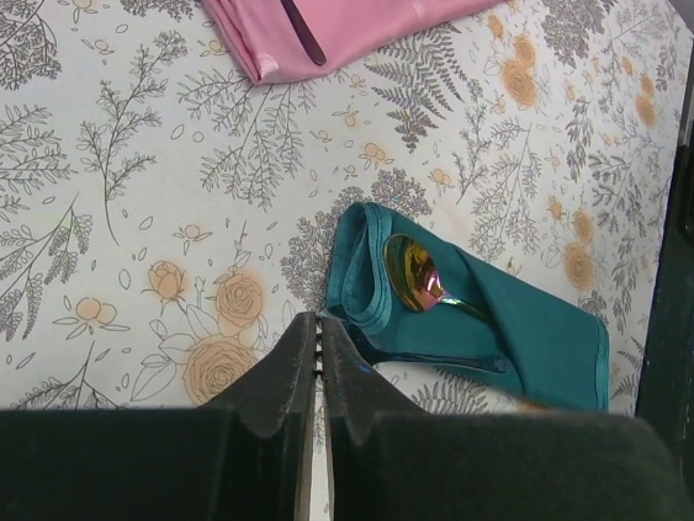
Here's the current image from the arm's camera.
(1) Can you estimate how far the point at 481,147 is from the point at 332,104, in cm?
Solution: 13.8
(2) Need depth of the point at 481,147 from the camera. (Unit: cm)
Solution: 39.3
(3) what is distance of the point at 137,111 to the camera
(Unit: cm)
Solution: 25.1
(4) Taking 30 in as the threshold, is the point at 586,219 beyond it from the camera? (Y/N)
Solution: N.
